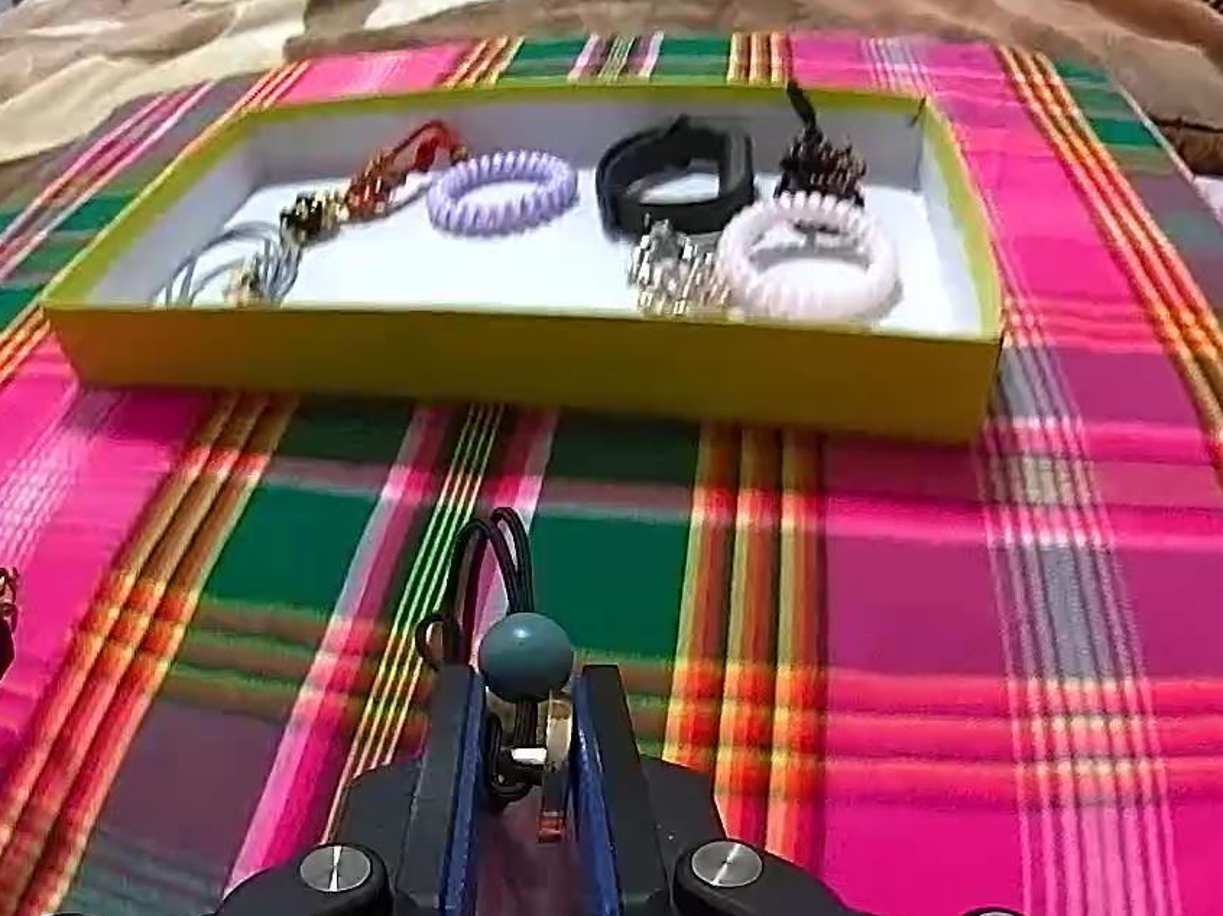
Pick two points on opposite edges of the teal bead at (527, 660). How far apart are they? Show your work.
Physical span ≈ 1.3 cm
Endpoints: (505, 617), (546, 698)
Span in pixels = √((546 - 505)² + (698 - 617)²) = 91 px
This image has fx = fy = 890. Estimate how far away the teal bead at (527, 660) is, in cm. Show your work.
Depth = focal length · physical span / span in pixels = 890 · 1.3 / 91 = 12.7 cm
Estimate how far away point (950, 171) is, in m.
0.248
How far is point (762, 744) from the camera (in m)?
0.159
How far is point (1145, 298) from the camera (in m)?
0.233
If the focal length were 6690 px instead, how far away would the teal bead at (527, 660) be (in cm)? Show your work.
Depth = focal length · physical span / span in pixels = 6690 · 1.3 / 91 = 95.6 cm
